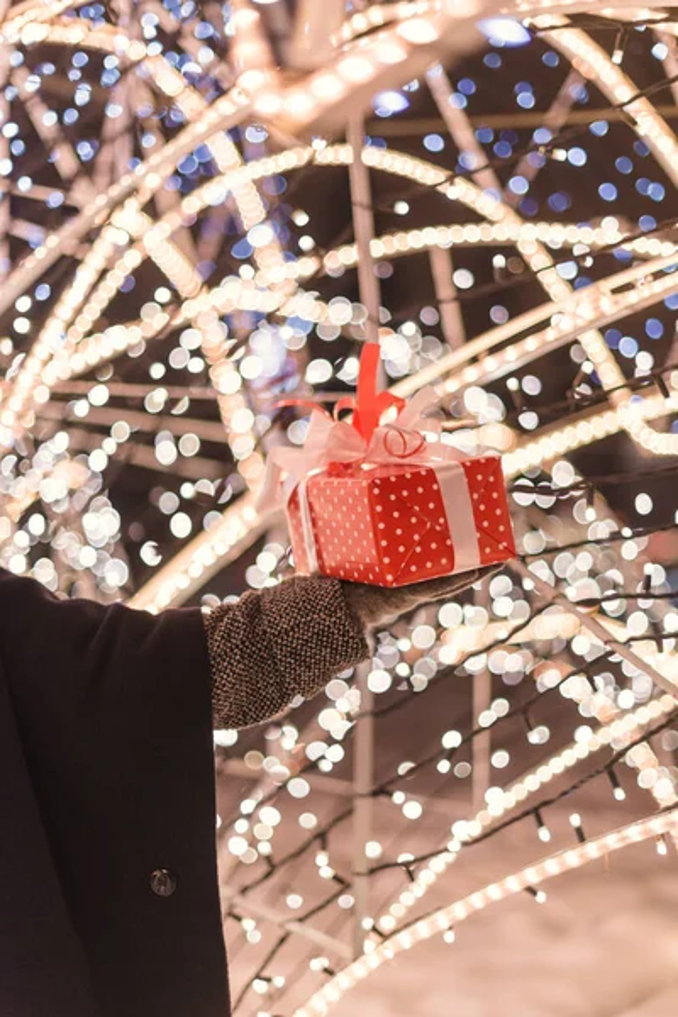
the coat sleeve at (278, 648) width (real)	0.11 metres
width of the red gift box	0.19 metres
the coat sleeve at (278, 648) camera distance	1.69 metres
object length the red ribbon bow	0.18 metres
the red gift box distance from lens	1.68 metres
